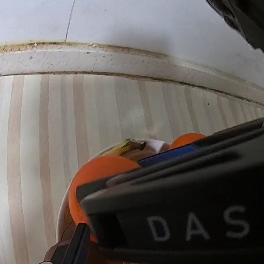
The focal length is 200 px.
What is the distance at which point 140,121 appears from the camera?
280 millimetres

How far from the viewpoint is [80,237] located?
0.090 m

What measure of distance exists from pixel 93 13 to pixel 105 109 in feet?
0.411

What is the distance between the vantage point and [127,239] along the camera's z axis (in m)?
0.041

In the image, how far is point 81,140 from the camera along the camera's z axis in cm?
23.6

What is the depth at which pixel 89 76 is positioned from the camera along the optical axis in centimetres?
27.6

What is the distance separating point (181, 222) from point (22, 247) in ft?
0.672

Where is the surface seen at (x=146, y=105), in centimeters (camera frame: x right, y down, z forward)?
(2.1, -3.9, 29.5)

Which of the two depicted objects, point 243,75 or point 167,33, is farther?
point 243,75

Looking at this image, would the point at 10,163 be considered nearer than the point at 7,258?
No

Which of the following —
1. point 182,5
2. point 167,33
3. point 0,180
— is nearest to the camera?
point 0,180

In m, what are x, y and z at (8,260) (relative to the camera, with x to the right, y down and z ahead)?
(-0.130, 0.127, 0.150)

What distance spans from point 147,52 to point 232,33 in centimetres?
13.3

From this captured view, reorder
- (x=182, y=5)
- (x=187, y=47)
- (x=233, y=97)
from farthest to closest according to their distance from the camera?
(x=233, y=97) → (x=187, y=47) → (x=182, y=5)

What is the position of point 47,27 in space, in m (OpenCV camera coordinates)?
(-0.093, -0.127, 0.201)

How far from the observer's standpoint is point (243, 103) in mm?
416

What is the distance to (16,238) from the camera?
164 mm

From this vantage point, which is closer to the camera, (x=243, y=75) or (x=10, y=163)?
(x=10, y=163)

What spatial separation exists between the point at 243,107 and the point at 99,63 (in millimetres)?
329

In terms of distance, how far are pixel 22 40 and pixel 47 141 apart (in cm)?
13.3

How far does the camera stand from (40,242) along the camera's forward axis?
173 mm

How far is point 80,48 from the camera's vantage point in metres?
0.238

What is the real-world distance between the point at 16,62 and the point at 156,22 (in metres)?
0.179
